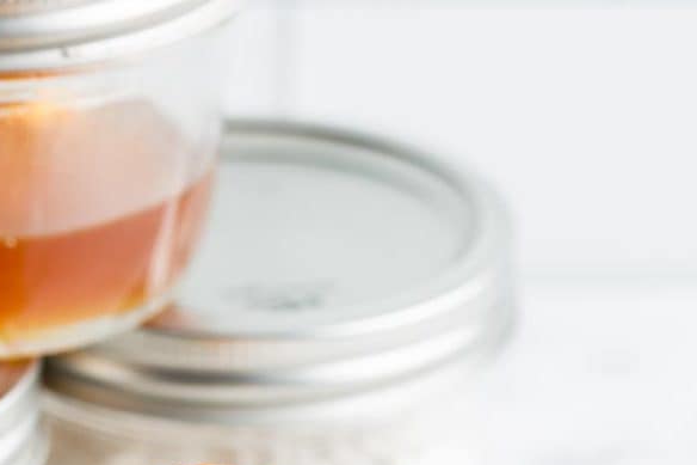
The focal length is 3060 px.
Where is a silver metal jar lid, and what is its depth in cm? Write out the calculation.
Pixel: (313, 283)
Opposite edges: (53, 386), (500, 206)
Span in the image = sqrt((500 - 53)^2 + (386 - 206)^2) = 482 px
Real span: about 8.9 cm
Depth = focal length * real span / span in the image = 3060 * 8.9 / 482 = 56.5 cm
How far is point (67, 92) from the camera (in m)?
0.50
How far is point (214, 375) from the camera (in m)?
0.54
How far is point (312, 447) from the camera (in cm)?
54.4
